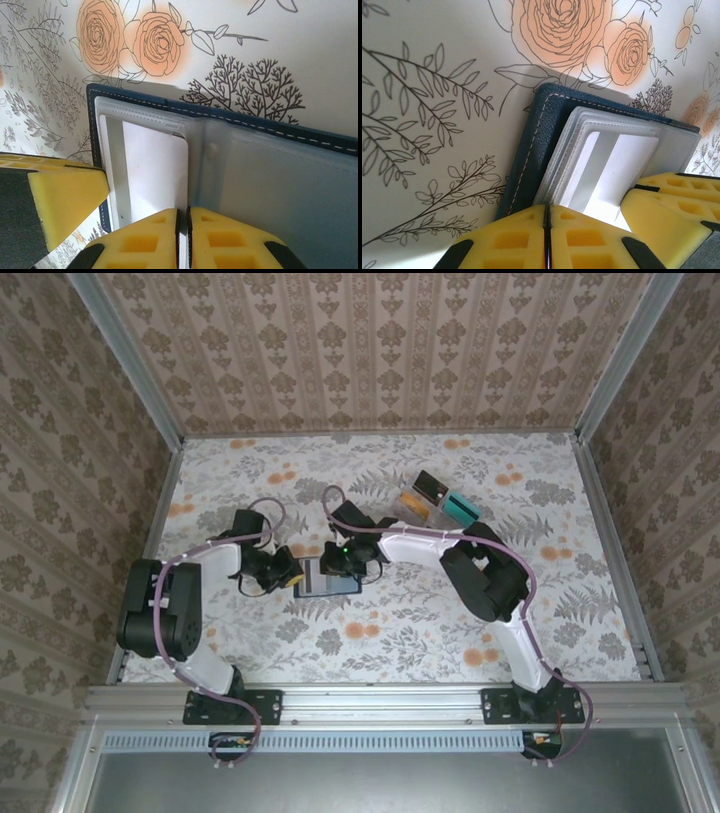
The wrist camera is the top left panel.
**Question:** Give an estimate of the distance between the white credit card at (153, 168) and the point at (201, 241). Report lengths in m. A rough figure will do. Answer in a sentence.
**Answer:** The distance is about 0.04 meters.

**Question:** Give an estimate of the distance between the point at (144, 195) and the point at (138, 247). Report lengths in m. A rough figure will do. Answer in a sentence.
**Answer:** The distance is about 0.04 meters.

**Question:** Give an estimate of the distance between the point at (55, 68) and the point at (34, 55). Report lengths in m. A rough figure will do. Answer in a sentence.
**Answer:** The distance is about 0.03 meters.

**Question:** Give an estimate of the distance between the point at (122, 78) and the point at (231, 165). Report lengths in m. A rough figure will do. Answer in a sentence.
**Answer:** The distance is about 0.07 meters.

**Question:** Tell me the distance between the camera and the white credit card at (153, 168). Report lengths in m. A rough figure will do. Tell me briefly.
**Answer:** About 0.10 meters.

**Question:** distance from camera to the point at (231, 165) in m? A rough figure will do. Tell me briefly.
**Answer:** About 0.08 meters from the camera.

